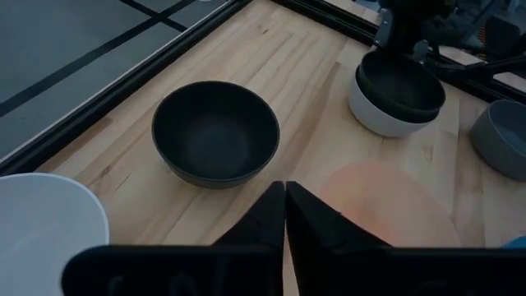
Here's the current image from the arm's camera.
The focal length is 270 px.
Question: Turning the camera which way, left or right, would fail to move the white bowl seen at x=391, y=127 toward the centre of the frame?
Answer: left

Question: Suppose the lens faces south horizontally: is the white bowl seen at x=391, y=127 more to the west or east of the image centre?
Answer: west

